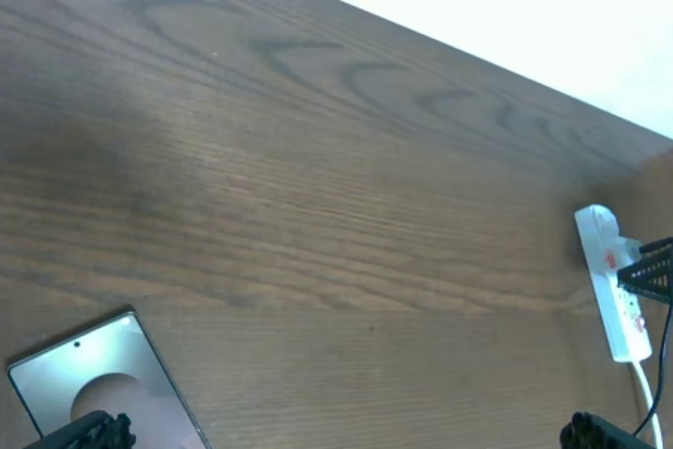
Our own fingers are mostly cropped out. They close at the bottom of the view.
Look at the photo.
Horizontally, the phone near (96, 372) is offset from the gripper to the left.
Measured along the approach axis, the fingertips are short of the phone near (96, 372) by 16.4 centimetres.
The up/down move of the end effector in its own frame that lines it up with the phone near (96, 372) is 11.3 centimetres down.
